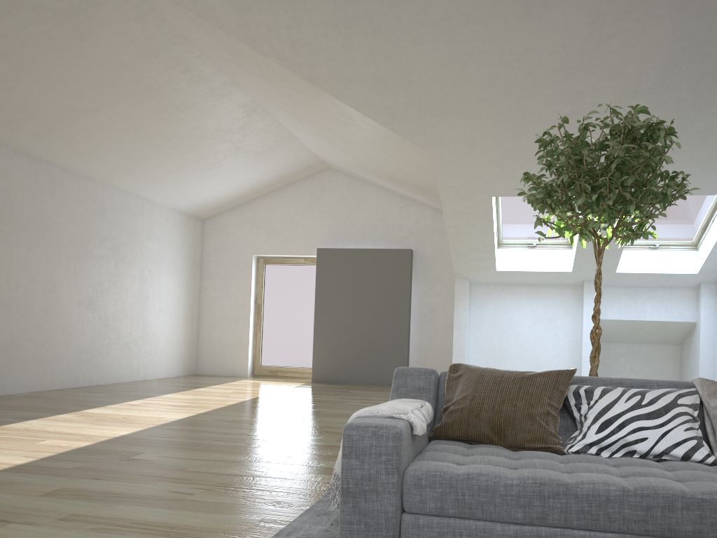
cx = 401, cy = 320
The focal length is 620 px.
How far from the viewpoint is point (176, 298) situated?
10371 millimetres

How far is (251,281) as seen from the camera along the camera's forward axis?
11.0 metres

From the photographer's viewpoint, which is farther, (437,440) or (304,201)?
(304,201)

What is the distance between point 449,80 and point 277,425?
136 inches

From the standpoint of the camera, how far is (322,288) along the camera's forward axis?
34.0 feet

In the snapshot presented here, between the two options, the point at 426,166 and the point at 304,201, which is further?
the point at 304,201

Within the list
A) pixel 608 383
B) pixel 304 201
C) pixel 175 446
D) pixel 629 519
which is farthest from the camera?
pixel 304 201

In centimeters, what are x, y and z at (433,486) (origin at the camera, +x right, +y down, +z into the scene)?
(10, 53, 199)

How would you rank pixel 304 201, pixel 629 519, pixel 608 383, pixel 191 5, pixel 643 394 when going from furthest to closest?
pixel 304 201 → pixel 191 5 → pixel 608 383 → pixel 643 394 → pixel 629 519

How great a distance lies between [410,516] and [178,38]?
227 inches

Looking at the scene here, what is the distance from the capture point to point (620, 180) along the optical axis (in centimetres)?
282

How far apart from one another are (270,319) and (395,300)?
8.08 feet

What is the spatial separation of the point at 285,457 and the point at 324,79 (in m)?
3.57

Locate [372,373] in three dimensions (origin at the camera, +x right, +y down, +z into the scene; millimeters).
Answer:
(-469, 857, 10164)

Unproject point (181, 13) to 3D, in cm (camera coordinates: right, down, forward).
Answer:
(-190, -265, 537)

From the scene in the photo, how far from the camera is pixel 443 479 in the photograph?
78.1 inches

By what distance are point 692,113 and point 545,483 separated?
499cm

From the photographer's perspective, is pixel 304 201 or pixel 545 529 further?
pixel 304 201

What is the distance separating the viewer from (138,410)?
6149 mm

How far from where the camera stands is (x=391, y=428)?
203 cm

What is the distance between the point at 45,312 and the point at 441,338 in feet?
18.7

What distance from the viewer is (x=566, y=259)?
873 centimetres

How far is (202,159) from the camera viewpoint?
8810 millimetres
